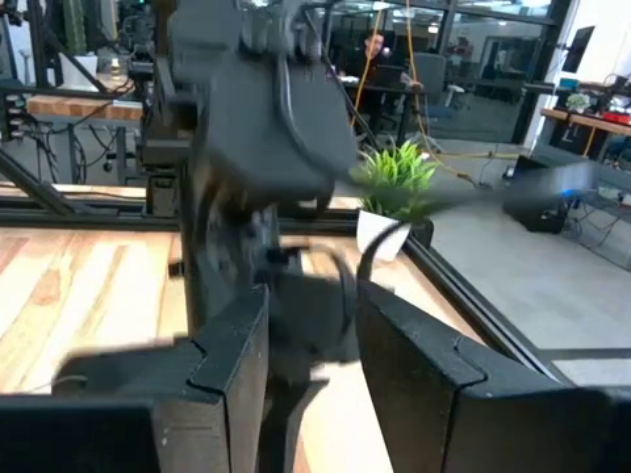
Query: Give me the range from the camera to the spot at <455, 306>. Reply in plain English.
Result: In this image, the depth of the spot at <455, 306> is roughly 0.54 m.
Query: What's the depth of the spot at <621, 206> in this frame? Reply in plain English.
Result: The distance between the lens and the spot at <621, 206> is 3.15 m.
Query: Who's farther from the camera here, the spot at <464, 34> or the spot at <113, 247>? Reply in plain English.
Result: Given the spot at <464, 34> and the spot at <113, 247>, the farther one from the lens is the spot at <464, 34>.
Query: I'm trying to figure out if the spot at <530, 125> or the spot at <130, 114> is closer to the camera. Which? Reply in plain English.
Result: Looking at the spot at <530, 125> and the spot at <130, 114>, what sits nearer the lens is the spot at <130, 114>.
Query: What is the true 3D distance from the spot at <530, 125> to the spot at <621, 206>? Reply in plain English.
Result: From the spot at <530, 125> to the spot at <621, 206> it is 2.36 m.
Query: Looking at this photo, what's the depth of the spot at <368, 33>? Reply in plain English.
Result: The photo places the spot at <368, 33> at a depth of 4.30 m.
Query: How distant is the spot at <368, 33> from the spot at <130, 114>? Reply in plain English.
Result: The spot at <130, 114> and the spot at <368, 33> are 3.43 m apart.
